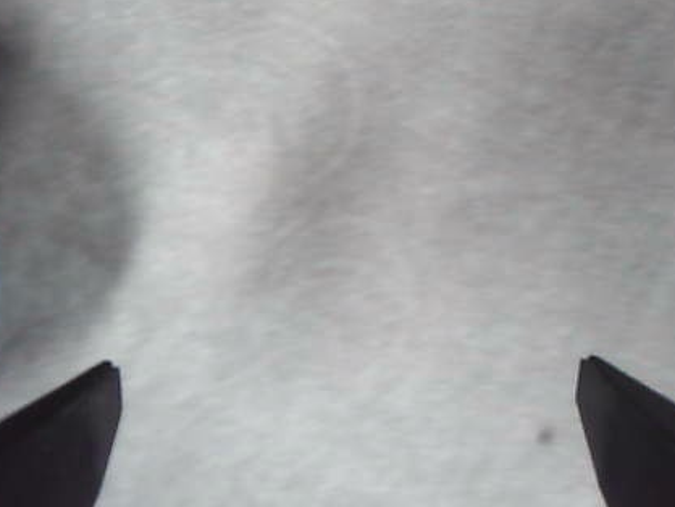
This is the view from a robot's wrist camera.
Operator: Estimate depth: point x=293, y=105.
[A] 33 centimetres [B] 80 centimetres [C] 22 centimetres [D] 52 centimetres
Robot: C
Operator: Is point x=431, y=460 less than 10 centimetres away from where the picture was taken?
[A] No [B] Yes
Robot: A
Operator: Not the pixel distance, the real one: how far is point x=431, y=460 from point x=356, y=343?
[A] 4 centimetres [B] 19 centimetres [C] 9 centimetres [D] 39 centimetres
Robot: A
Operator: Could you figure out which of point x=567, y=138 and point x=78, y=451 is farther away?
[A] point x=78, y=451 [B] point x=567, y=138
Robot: B
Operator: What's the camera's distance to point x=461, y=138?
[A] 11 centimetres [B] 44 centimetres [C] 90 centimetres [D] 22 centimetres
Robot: D
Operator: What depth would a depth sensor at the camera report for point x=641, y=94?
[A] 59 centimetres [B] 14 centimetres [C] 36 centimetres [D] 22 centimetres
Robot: D
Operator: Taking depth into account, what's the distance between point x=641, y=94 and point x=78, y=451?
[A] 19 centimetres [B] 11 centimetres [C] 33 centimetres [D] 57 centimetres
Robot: A
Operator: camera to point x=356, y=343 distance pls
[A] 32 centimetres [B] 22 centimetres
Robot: B
